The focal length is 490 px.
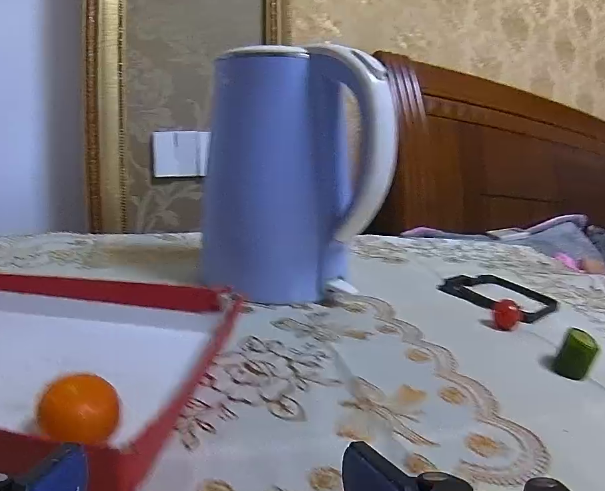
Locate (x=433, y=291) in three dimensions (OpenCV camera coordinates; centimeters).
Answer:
(13.9, 4.4, 51.3)

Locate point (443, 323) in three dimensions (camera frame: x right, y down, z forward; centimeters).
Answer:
(12.6, 6.4, 42.6)

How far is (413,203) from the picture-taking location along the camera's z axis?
1111mm

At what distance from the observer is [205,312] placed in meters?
0.353

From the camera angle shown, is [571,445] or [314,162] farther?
[314,162]

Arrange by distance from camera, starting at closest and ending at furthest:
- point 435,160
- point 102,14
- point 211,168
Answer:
point 211,168 → point 102,14 → point 435,160

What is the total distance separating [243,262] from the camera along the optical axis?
0.439m

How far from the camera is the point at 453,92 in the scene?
118.3cm

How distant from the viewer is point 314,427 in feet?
0.852

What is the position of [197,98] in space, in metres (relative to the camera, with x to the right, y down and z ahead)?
(-0.193, -0.292, 0.933)

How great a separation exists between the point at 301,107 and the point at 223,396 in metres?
0.252

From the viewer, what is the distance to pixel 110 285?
0.360m

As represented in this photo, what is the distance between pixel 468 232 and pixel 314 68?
0.887 metres

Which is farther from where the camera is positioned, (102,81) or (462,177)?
(462,177)

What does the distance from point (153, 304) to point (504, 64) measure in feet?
4.398

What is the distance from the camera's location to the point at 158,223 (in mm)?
947

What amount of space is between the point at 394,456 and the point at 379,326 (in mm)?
177

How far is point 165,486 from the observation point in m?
0.202

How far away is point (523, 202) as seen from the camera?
1297 millimetres

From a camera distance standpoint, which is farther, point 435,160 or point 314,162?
point 435,160

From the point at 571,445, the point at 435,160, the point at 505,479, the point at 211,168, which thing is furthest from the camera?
the point at 435,160

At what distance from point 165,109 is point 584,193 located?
1.281 metres

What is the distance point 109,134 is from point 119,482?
2.617ft
